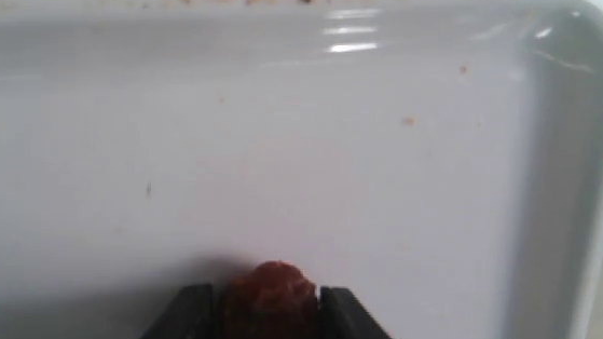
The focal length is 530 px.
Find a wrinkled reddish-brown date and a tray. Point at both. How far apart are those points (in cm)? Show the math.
Wrinkled reddish-brown date: at (268, 325), depth ≈ 10.9 cm
Tray: at (83, 144), depth ≈ 10.4 cm
Gap in the image plane ≈ 5.2 cm
Depth gap = 10.9 − 10.4 = 0.5 cm
Total distance = √(gap in the image plane² + depth gap²) = √(5.2² + 0.5²) = 5.2 cm
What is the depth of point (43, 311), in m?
0.113
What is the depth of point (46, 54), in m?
0.096
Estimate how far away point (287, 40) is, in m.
0.107
